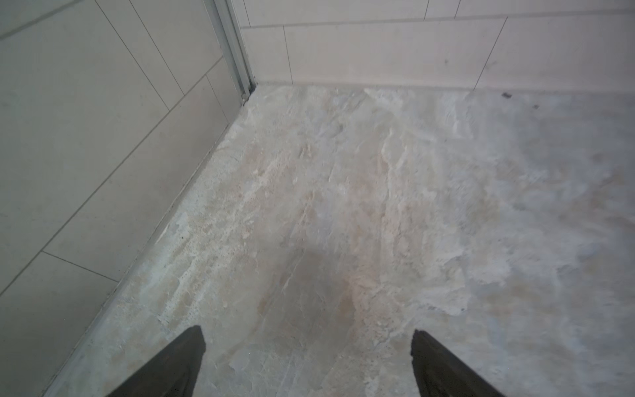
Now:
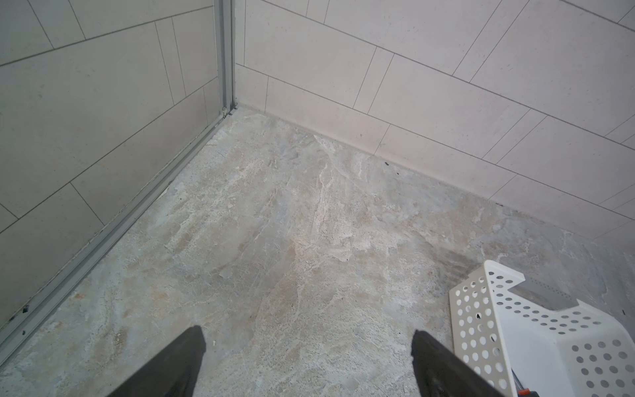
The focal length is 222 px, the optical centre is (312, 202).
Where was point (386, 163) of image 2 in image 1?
[505, 94]
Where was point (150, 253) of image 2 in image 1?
[141, 333]
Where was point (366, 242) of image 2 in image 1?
[500, 263]
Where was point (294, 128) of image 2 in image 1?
[333, 89]
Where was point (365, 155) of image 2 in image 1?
[459, 93]
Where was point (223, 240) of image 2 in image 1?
[236, 297]
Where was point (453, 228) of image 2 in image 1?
out of view
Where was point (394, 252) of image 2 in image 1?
[574, 277]
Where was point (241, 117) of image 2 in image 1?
[260, 99]
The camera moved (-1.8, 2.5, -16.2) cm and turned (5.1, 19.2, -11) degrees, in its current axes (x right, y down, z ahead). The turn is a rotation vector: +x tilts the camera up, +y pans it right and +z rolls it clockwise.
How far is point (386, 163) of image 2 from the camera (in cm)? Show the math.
Match in image 1: (505, 94)
Lens distortion: small, but non-square pixels can throw off triangulation
Depth by eye ~ 53.9 cm
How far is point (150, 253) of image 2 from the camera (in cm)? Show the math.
Match in image 1: (141, 333)
Lens distortion: small, but non-square pixels can throw off triangulation
Depth by eye ~ 28.7 cm
